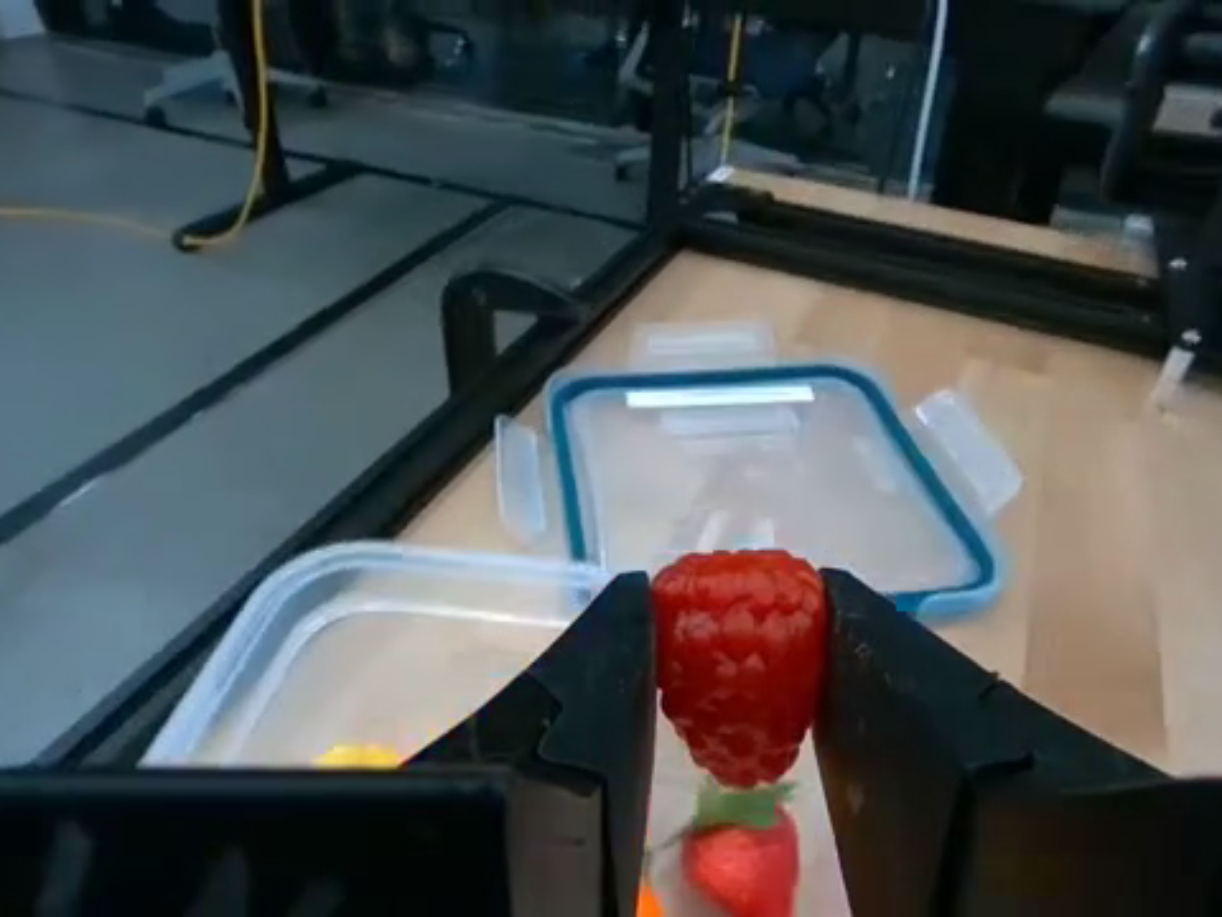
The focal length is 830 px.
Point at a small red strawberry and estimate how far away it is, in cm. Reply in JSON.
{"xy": [739, 844], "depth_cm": 20.8}
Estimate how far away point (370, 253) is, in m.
2.426
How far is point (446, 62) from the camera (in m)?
3.438
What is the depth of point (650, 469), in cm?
36.7
